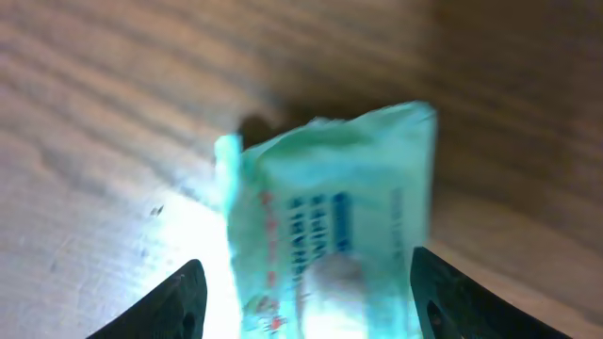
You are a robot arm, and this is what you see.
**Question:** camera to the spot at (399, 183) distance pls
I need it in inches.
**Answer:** About 4.1 inches.

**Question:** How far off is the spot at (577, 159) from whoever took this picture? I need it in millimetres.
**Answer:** Depth: 110 millimetres.

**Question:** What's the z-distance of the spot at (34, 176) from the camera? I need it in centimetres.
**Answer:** Approximately 11.8 centimetres.

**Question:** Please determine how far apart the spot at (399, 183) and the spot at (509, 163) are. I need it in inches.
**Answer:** roughly 1.7 inches

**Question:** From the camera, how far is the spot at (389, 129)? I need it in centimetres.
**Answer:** 10.3 centimetres, roughly.

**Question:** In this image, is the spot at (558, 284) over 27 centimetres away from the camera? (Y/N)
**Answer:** N

